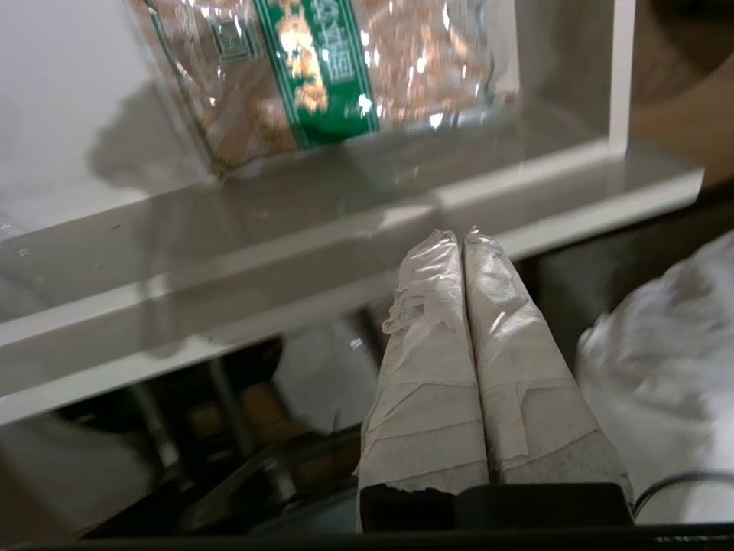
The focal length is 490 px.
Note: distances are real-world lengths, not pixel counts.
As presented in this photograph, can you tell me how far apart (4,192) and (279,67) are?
24.0 centimetres

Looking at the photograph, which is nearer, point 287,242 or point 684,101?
point 287,242

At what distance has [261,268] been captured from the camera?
346 millimetres

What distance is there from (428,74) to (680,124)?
2.959 feet

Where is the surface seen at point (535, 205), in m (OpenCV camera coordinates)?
(0.117, -0.049, 0.333)

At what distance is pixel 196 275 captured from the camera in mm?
345

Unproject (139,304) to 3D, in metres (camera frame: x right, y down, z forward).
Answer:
(-0.152, 0.019, 0.345)

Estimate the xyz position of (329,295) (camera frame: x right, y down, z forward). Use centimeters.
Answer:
(-2.3, 1.2, 31.3)

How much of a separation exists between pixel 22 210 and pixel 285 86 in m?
0.241

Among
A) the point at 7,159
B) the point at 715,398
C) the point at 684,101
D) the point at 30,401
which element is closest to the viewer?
the point at 30,401

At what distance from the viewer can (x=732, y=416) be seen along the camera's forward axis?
58.7 centimetres

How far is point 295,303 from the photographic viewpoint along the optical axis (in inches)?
12.43

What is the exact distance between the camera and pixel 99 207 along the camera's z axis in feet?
1.467

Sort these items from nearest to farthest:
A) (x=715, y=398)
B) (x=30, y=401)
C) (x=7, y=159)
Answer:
1. (x=30, y=401)
2. (x=7, y=159)
3. (x=715, y=398)

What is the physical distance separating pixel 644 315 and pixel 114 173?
29.11 inches

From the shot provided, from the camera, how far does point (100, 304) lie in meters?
0.344

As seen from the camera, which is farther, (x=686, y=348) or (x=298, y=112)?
(x=686, y=348)

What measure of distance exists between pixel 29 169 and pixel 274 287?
239 mm

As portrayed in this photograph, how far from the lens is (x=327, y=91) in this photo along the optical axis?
391 millimetres

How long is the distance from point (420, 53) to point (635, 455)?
0.664m

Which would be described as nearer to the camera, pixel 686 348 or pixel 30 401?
pixel 30 401

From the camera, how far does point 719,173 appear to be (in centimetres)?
107.8

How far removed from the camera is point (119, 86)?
1.309 ft
